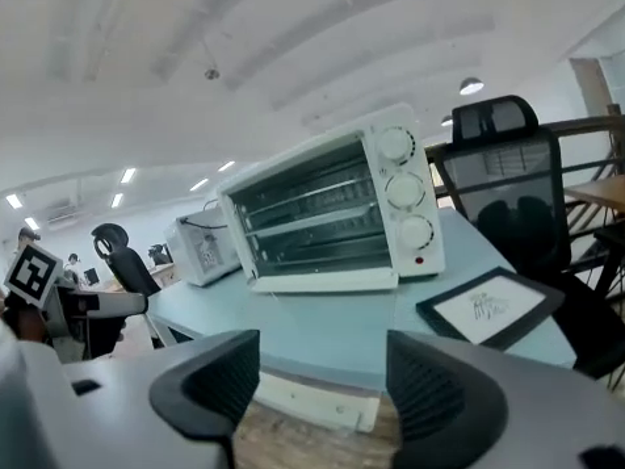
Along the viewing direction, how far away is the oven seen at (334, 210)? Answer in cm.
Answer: 34cm
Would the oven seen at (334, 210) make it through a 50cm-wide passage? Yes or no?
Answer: yes
